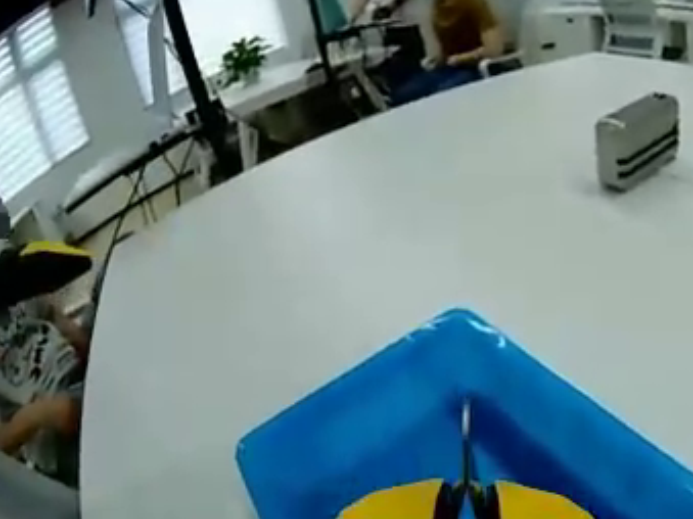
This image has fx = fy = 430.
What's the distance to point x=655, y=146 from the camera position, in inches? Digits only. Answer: 12.1
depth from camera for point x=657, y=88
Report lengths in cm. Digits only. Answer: 54.0
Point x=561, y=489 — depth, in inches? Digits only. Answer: 5.7
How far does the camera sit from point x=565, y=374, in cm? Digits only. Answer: 19.7
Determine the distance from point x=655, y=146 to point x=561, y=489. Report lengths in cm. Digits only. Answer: 32.2
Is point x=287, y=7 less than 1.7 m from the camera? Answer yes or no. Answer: no
